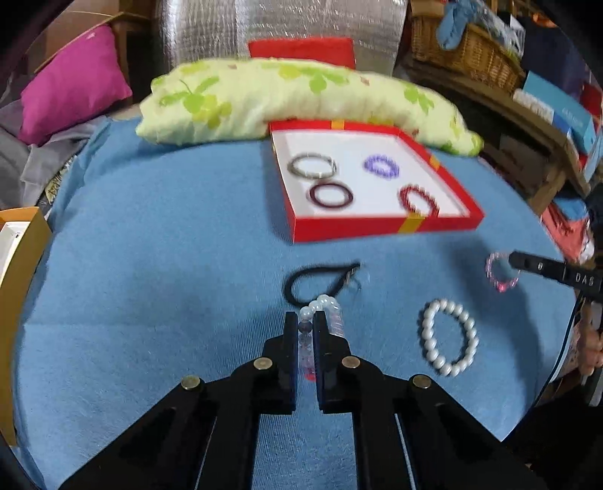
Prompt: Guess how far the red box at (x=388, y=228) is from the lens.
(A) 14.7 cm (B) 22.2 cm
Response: B

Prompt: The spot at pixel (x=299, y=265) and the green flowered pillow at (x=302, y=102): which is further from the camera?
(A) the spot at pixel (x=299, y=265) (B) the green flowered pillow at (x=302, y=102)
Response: B

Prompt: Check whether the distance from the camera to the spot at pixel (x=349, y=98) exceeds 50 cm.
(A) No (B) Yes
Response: A

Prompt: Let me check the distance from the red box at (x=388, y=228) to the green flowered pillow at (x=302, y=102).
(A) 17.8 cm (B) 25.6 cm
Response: B

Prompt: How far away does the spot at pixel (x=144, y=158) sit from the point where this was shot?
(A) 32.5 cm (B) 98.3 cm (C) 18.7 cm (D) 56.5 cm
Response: A

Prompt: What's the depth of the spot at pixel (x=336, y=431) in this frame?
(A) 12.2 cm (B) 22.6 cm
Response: A

